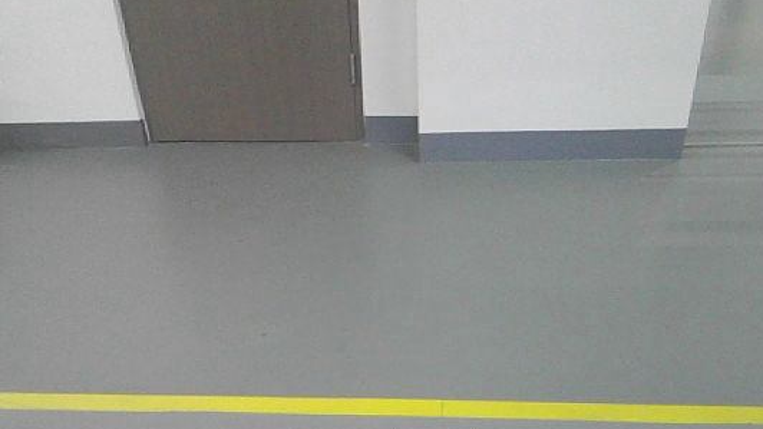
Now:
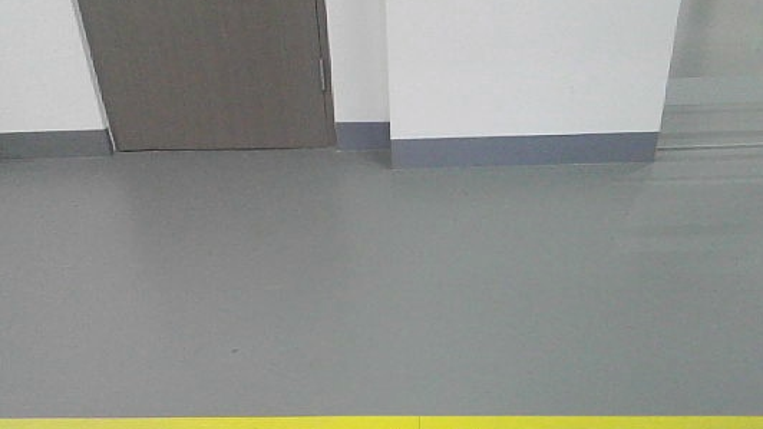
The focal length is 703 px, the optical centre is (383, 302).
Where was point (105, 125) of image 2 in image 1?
[141, 117]
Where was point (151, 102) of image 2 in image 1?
[185, 94]
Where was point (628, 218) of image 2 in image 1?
[654, 214]
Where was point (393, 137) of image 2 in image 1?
[421, 131]
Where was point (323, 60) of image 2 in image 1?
[354, 55]
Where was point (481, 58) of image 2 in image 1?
[510, 53]
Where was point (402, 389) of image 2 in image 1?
[425, 374]
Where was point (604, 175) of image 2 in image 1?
[631, 172]
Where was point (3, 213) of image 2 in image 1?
[42, 199]
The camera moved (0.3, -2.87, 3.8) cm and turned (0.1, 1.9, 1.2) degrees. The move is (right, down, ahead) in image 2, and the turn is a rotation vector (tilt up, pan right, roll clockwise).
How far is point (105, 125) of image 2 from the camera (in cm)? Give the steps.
In image 1: (141, 117)
Lens distortion: small
Without the rotation = (141, 117) rotated by (-0.1, -1.9, -1.2) degrees = (111, 121)
Disparity in x = 111 - 105 = 6 px, too small to triangulate
Depth by eye ≈ 289.0 cm
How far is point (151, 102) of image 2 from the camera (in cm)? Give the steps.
In image 1: (185, 94)
Lens distortion: small
Without the rotation = (185, 94) rotated by (-0.1, -1.9, -1.2) degrees = (155, 98)
Disparity in x = 155 - 151 = 4 px, too small to triangulate
Depth by eye ≈ 284.0 cm
